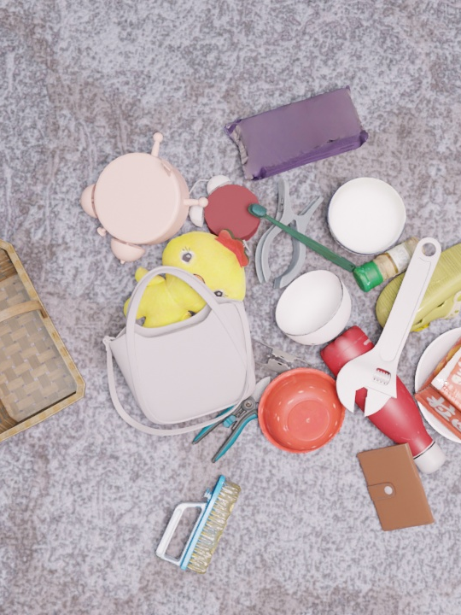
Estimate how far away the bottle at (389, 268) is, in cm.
118.6
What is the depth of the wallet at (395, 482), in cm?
112.5
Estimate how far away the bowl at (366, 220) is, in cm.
118.2
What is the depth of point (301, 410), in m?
1.099
